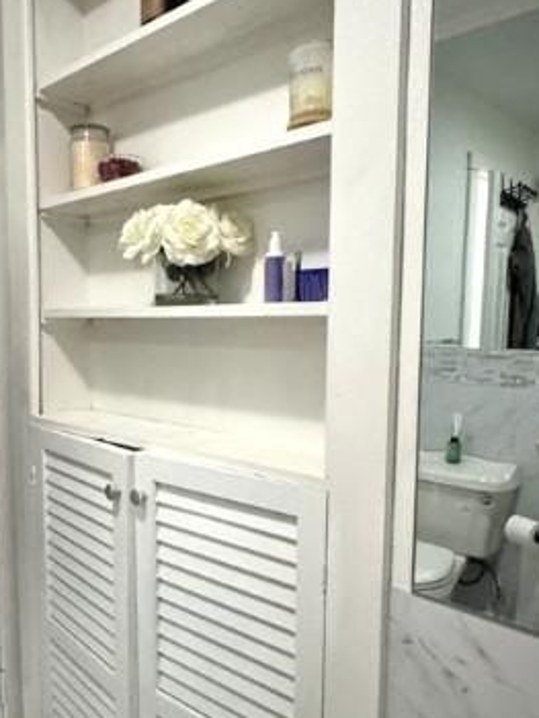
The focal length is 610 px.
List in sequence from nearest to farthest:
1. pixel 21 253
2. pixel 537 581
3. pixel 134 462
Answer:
pixel 537 581 → pixel 134 462 → pixel 21 253

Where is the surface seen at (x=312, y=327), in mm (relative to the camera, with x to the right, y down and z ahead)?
(74, -57, 1182)

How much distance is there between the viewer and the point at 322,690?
0.92 m

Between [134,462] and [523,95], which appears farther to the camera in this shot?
[134,462]

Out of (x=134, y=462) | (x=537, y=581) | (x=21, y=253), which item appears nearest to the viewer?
(x=537, y=581)

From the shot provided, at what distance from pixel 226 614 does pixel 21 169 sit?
3.63 feet

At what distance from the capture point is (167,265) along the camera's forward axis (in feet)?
3.92

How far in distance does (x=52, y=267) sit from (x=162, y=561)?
0.78m

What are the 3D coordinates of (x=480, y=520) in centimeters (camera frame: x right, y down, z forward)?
(27, 21, 82)

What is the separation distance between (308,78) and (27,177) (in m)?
0.76

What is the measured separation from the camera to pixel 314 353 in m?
1.18

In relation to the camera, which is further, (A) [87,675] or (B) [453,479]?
(A) [87,675]

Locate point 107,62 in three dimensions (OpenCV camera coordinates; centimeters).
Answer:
(-34, -61, 125)

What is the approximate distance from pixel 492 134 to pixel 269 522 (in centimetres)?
63

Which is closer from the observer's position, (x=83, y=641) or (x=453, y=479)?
(x=453, y=479)

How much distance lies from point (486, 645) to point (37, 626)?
3.67 ft

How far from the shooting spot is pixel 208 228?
112cm

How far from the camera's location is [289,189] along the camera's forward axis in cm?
120

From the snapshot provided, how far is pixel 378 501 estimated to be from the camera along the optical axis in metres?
0.85

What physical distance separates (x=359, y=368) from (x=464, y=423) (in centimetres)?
15

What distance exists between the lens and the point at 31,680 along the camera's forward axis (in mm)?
1484

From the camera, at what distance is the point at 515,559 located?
79 cm

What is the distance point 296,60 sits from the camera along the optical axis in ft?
3.26
